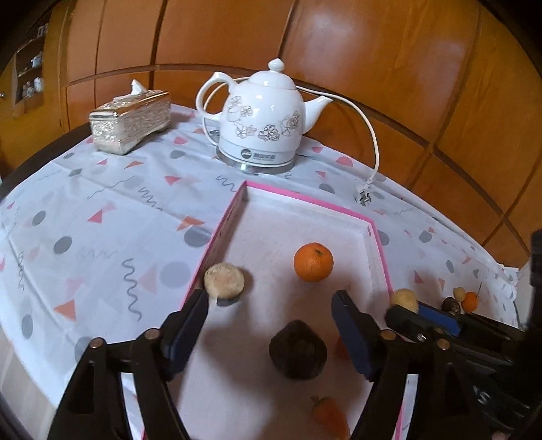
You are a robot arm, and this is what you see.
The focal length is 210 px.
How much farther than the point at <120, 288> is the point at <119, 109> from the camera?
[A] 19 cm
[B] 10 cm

[B]

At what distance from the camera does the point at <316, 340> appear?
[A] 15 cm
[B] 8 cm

[A]

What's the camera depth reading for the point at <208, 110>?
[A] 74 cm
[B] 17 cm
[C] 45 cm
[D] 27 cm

[C]

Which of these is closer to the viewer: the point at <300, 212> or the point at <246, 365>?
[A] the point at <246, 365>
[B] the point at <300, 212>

[A]

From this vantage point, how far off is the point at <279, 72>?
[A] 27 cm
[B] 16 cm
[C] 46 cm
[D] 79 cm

[A]

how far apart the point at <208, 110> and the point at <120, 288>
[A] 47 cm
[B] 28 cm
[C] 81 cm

[A]

